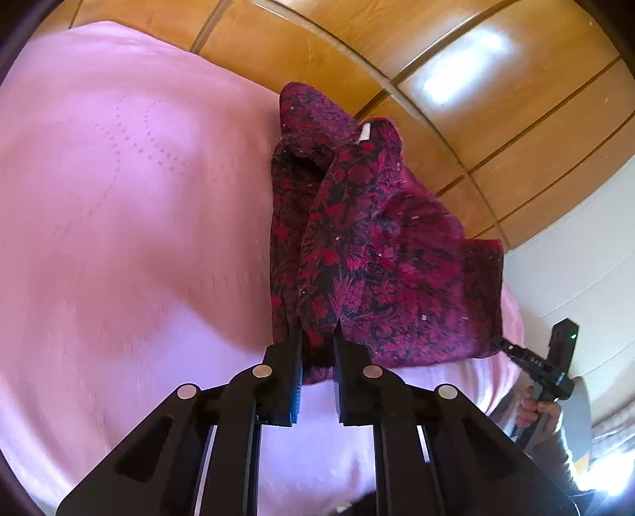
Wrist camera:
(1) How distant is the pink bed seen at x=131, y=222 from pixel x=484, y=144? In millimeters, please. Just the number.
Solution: 829
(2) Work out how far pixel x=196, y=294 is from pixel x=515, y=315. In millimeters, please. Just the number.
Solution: 1190
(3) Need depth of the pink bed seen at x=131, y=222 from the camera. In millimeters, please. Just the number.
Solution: 118
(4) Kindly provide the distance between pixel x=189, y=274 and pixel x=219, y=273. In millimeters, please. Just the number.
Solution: 20
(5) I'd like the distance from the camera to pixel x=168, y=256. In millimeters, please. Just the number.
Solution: 128
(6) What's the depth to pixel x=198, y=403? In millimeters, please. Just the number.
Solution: 62
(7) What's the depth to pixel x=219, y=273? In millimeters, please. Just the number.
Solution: 147
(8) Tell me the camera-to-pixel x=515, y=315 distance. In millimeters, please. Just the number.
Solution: 814
